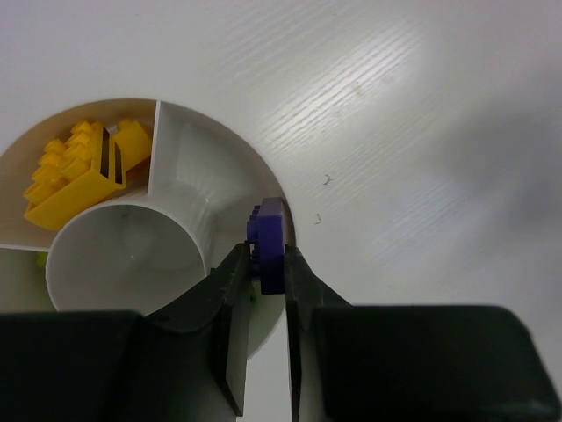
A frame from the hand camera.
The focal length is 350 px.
Of the point at (107, 26) and the blue brick seen at (270, 236), which lies nearer to the camera? Answer in JSON. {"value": "blue brick seen at (270, 236)"}
Now determine: the point at (51, 90) or the point at (216, 300), which is farther from the camera? Answer in JSON. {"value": "point at (51, 90)"}
i need the depth for the point at (484, 180)
(Unit: centimetres) Answer in JSON. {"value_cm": 28.3}
what depth is the point at (89, 71) at
(Unit: centimetres) Answer in JSON. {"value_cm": 22.7}
Can you tell how far the point at (233, 47) is from the camera? (Unit: centimetres) Answer in JSON. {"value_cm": 23.8}
I want to know how far the point at (147, 32) is from the camera. (Unit: centimetres) Answer in JSON. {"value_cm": 22.8}
